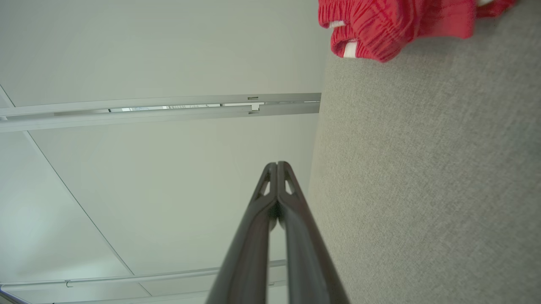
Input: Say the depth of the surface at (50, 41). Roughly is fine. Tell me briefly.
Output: 0.52 m, roughly.
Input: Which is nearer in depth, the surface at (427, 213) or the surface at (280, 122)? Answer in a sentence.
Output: Pretty sure it's the surface at (427, 213).
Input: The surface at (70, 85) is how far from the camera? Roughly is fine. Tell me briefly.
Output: Estimated at 0.59 m.
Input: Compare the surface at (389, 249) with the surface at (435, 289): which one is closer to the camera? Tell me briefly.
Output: the surface at (435, 289)
